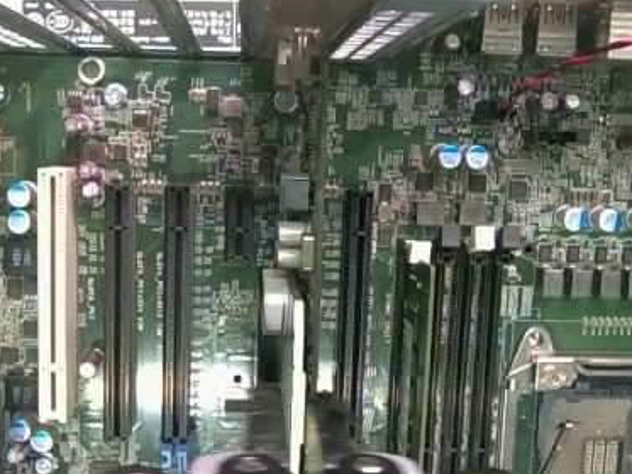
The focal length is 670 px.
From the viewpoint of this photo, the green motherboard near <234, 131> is 0.228 m away.
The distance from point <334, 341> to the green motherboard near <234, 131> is 0.082 m.
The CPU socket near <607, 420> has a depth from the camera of 0.254 m.
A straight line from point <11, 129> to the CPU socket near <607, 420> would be 0.237 m long.
